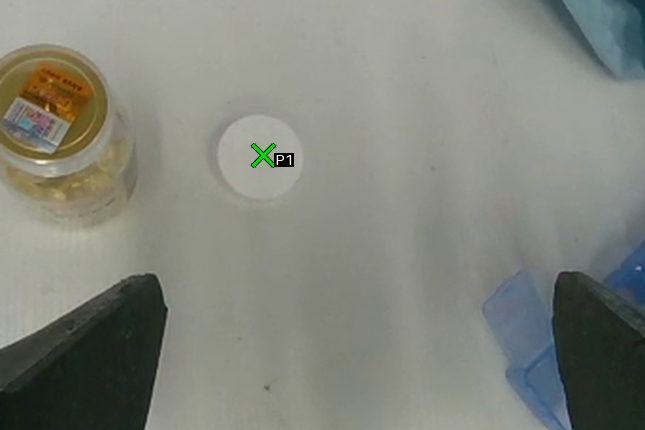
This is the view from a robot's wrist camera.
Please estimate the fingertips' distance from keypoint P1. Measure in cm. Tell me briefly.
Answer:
Distance from the fingertips to keypoint P1: 19.6 cm.
